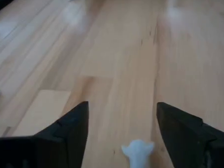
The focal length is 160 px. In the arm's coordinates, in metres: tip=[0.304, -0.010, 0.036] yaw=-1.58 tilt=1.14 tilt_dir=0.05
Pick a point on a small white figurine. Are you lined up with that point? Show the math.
Small white figurine: at (138, 153)
Spot straight below the gripper: (132, 139)
Error right in the image ≈ 0.004 m
Error up in the image ≈ -0.013 m
Image right, in the arm's axes = (cos(yaw), sin(yaw)) = (cos(-1.58), sin(-1.58)) = (-0.009, -1.000)
Image up, in the arm's axes = (-sin(yaw), cos(yaw)) = (1.000, -0.009)
Move = error right × image right + error up × image up = 0.004 × (-0.009, -1.000) + (-0.013) × (1.000, -0.009) = (-0.013, -0.004) m
Target = tip + move = (0.304, -0.010) + (-0.013, -0.004) = (0.291, -0.014) m
Length of the move = √((-0.013)² + (-0.004)²) = 0.014 m
Lined up (within 0.02 m)? 0.014 < 0.02, so yes
